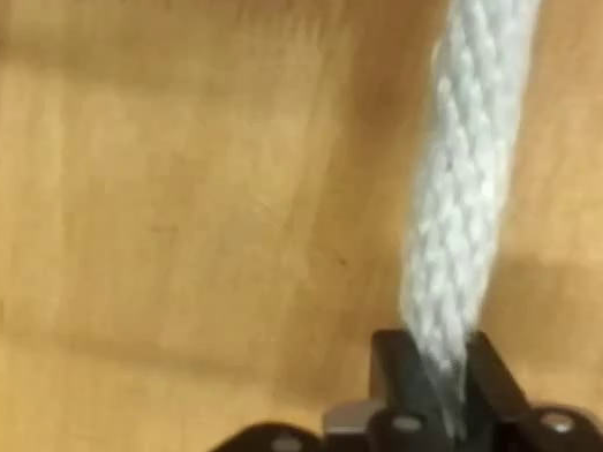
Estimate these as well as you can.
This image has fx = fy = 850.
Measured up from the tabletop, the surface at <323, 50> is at 0 centimeters.
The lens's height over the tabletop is 20 centimeters.
